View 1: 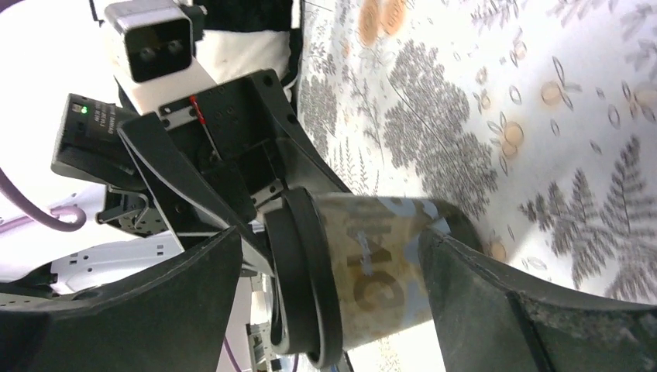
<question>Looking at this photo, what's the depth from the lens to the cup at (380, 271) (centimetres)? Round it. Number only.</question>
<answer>15</answer>
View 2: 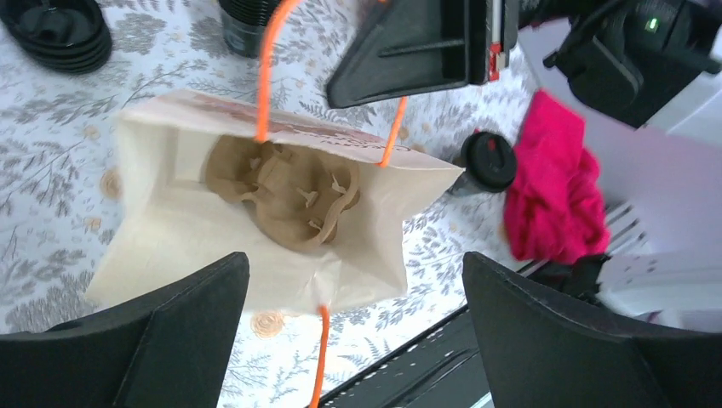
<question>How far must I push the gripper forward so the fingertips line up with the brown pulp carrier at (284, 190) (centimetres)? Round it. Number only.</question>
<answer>18</answer>
